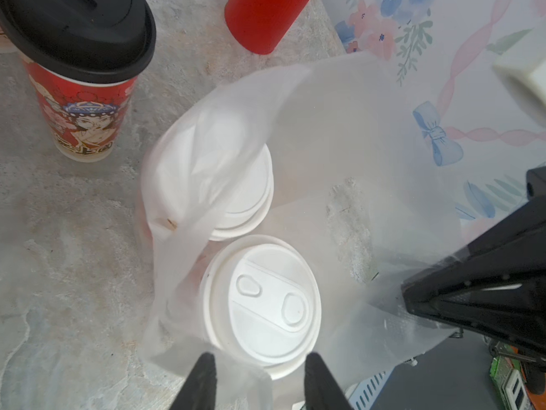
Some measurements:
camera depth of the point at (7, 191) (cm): 25.9
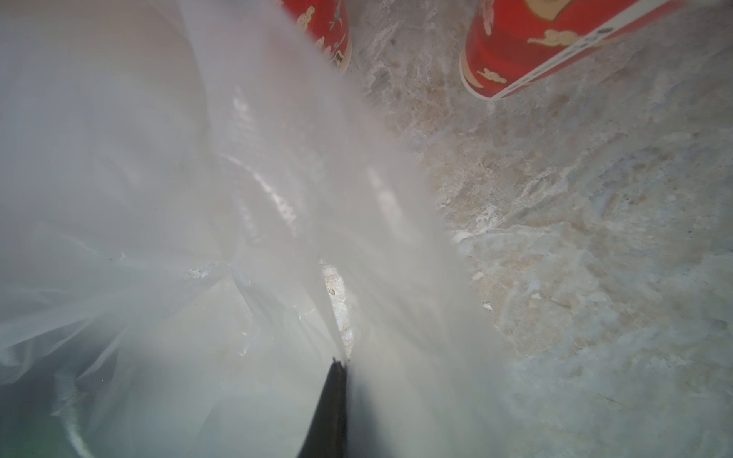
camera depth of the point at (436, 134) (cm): 24.1
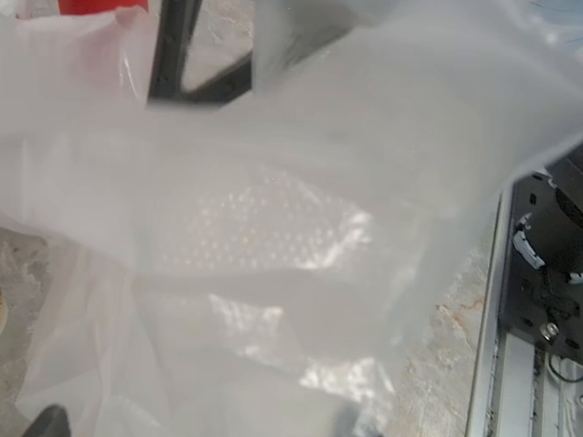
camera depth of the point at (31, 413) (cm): 27.3
